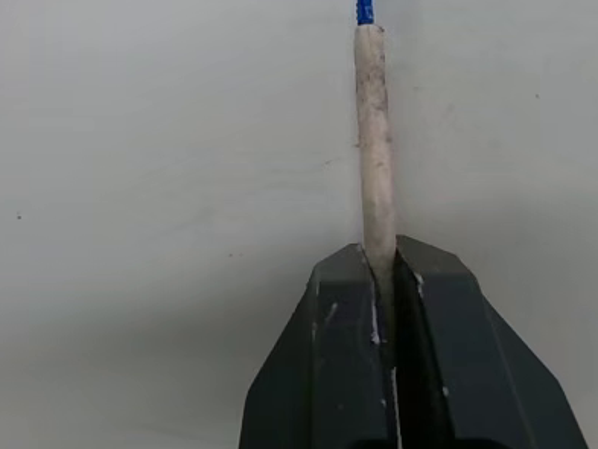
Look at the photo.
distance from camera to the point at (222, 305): 10.2 centimeters
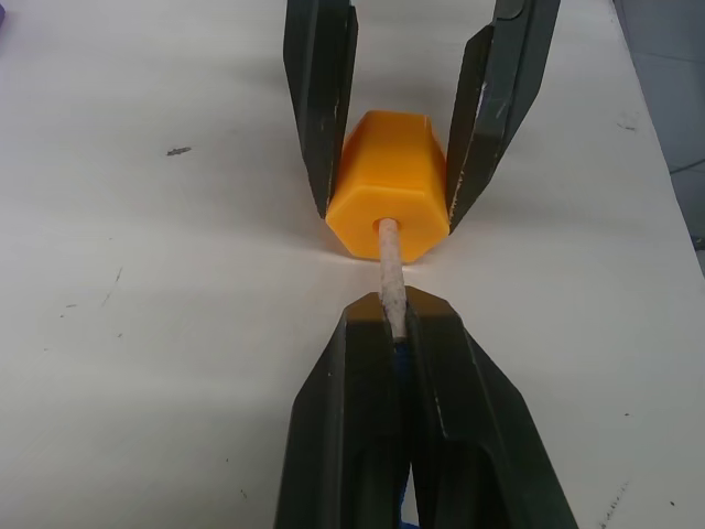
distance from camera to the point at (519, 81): 9.3 centimeters
